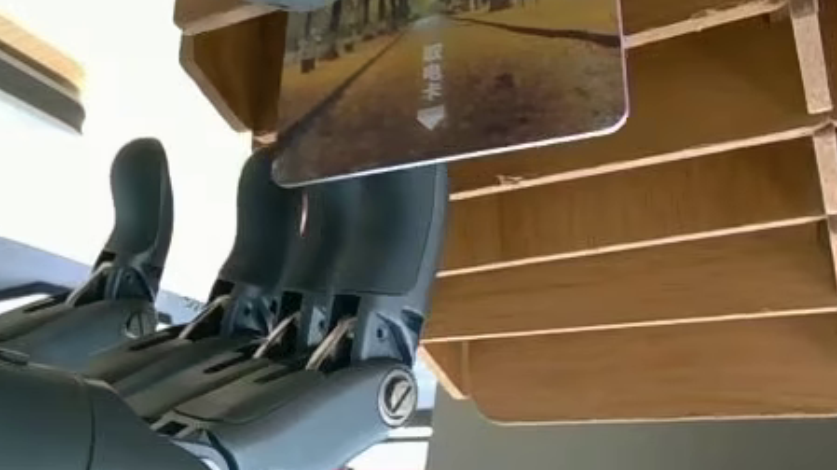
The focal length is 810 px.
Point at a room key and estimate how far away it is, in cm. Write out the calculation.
Location: (453, 47)
Endpoints: (282, 76), (620, 21)
Size in the image = √((620 − 282)² + (76 − 21)²) = 342 px
Real size ≈ 5.7 cm
Distance = focal length × real size / size in the image = 810 × 5.7 / 342 = 13.5 cm
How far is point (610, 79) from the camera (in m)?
0.111
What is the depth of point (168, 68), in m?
0.333
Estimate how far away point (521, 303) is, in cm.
20.8
